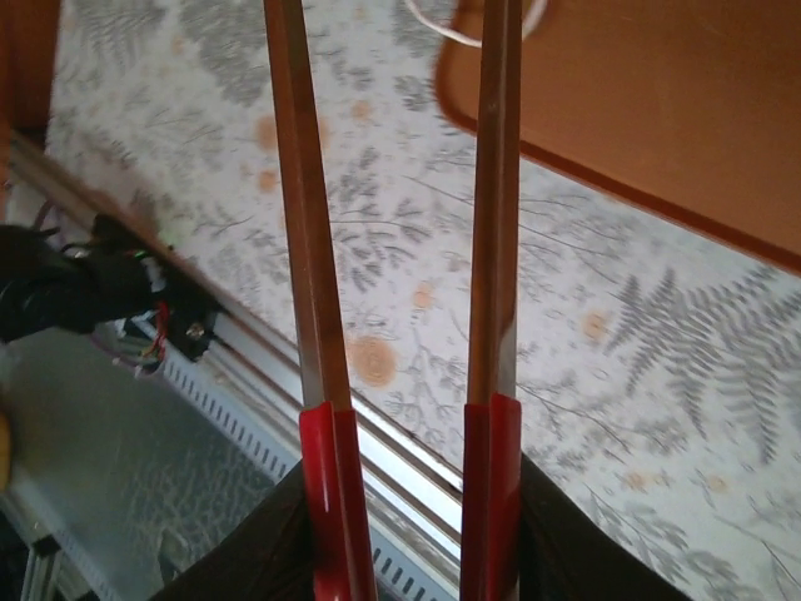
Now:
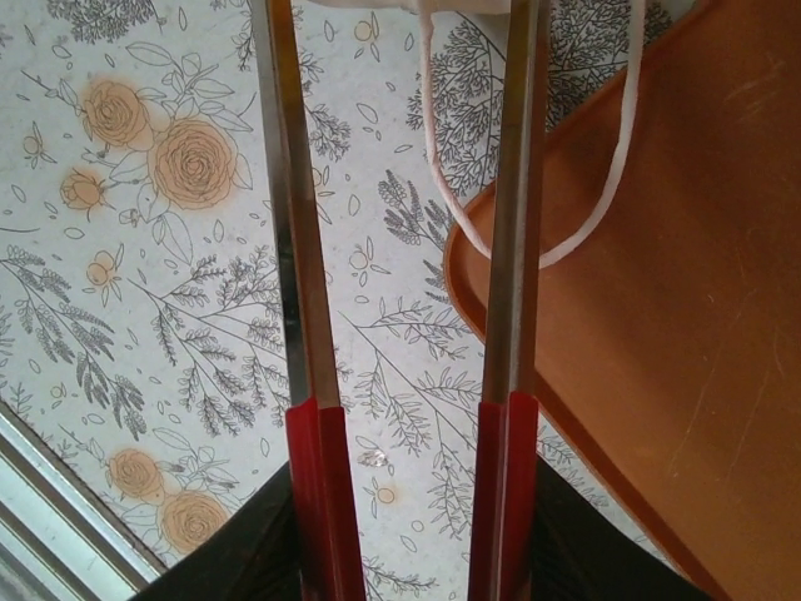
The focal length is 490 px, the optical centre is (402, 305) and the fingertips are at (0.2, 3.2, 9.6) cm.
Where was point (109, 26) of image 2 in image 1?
[256, 93]
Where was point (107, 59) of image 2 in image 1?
[260, 109]
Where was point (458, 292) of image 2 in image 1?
[456, 118]
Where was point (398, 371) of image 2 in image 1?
[448, 194]
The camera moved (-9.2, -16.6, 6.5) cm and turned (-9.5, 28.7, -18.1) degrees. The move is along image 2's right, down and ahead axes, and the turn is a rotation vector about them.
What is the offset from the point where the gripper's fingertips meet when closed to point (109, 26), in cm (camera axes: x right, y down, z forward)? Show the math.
In image 1: (256, 93)
Lens distortion: small
Corrected for the turn = (256, 93) rotated by (9.5, -28.7, 18.1) degrees = (10, -207)
Disparity in y = -207 - 26 = -233 px
Pixels from centre = -207 - 305 = -512 px
Depth = (focal length * move down - pixels from centre * move ahead) / disparity = (490 * (-16.6) - (-512) * 6.5) / (-233) = (-8134 - (-3328)) / (-233) = -4806 / (-233) = 20.6 cm
Right of the camera ≈ -12.5 cm
Down from the camera ≈ -11.9 cm
Offset = (right, down, depth) - fingertips = (-12.5, -11.9, 20.6) - (0.2, 3.2, 9.6) = (-12.7, -15.1, 11.0) cm
Between the fingers? no
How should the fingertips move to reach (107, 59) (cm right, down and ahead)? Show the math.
In image 1: (260, 109)
Lens distortion: small
Corrected for the turn = (260, 109) rotated by (9.5, -28.7, 18.1) degrees = (11, -179)
Disparity in y = -179 - 59 = -238 px
Pixels from centre = -179 - 305 = -484 px
Depth = (focal length * move down - pixels from centre * move ahead) / disparity = (490 * (-16.6) - (-484) * 6.5) / (-238) = (-8134 - (-3146)) / (-238) = -4988 / (-238) = 21.0 cm
Right of the camera ≈ -12.9 cm
Down from the camera ≈ -10.7 cm
Offset = (right, down, depth) - fingertips = (-12.9, -10.7, 21.0) - (0.2, 3.2, 9.6) = (-13.1, -13.9, 11.4) cm
Between the fingers? no
